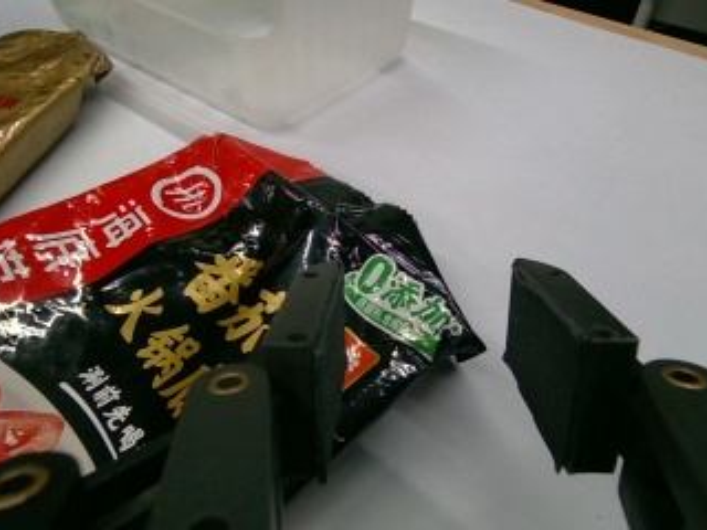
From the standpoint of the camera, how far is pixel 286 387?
7.4cm

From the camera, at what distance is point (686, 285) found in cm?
18.4

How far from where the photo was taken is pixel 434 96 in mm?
286

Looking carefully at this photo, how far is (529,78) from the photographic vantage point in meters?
0.30

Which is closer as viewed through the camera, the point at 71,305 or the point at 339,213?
the point at 71,305

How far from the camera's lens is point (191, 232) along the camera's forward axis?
173 millimetres

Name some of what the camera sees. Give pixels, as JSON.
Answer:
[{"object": "clear plastic tub", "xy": [252, 43]}]

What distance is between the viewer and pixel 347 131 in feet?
0.86

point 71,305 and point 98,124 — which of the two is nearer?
point 71,305

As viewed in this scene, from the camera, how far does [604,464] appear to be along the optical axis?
0.244 ft

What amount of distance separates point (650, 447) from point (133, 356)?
13.2cm

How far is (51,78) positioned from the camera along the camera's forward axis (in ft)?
0.83

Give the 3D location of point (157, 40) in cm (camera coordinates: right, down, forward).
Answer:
(-10.6, -12.3, 26.9)

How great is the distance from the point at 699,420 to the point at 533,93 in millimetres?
271

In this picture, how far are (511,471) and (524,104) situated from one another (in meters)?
0.22

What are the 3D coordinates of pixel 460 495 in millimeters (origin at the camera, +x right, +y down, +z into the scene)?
(31, 67, 137)

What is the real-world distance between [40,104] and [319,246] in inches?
6.75

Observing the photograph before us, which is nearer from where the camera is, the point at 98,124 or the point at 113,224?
the point at 113,224
